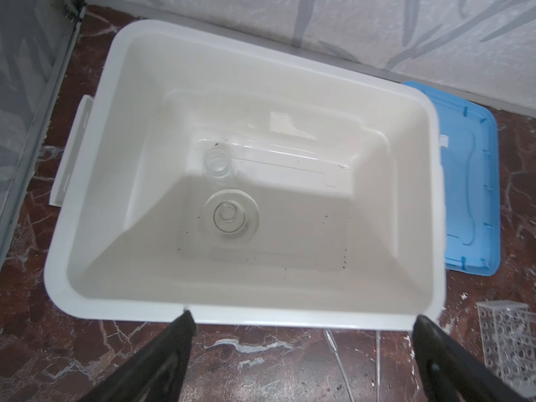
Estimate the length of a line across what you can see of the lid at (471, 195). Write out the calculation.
Actual size ≈ 35.3 cm
Endpoints: (447, 93), (490, 274)
Size in the image = √((490 - 447)² + (274 - 93)²) = 186 px
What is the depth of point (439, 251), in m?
0.23
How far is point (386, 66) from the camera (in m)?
0.49
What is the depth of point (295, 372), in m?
0.34
